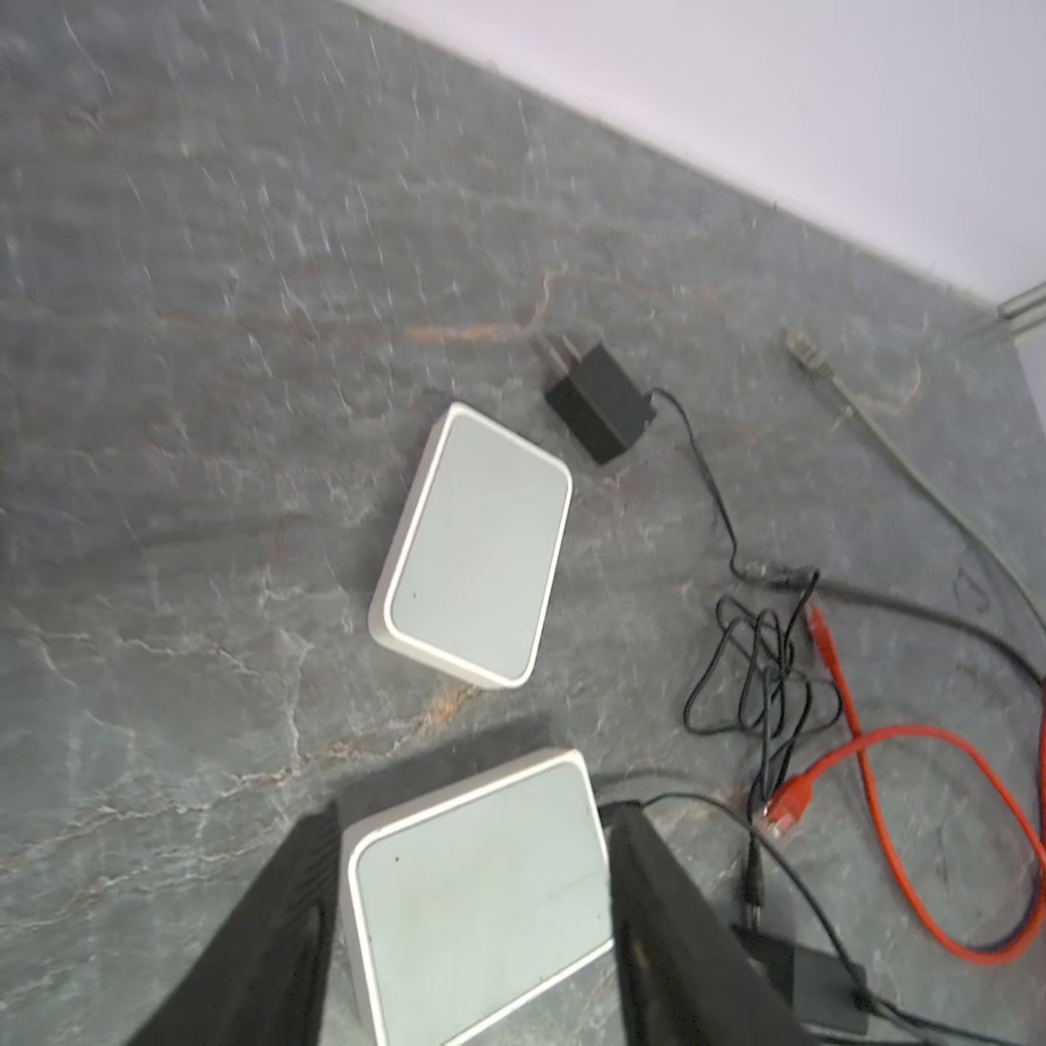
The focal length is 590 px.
<question>In this image, is the black adapter located at (595, 397) narrower than 8.9 centimeters?</question>
<answer>yes</answer>
<question>camera to the black adapter located at (595, 397) distance pls
Round it.</question>
<answer>30 centimeters</answer>
